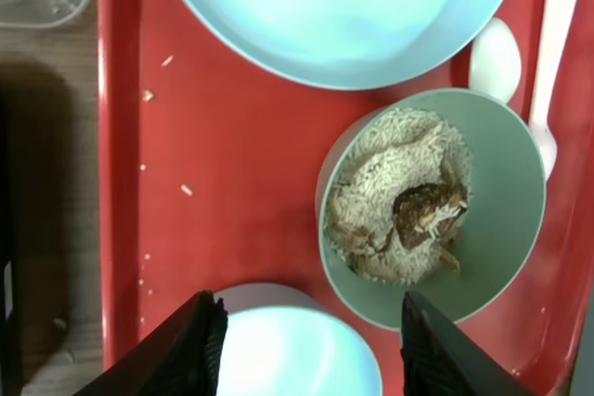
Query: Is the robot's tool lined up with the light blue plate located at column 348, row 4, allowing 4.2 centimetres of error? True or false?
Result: false
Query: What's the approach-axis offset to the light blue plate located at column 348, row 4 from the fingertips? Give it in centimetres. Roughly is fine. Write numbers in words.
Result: fifteen centimetres
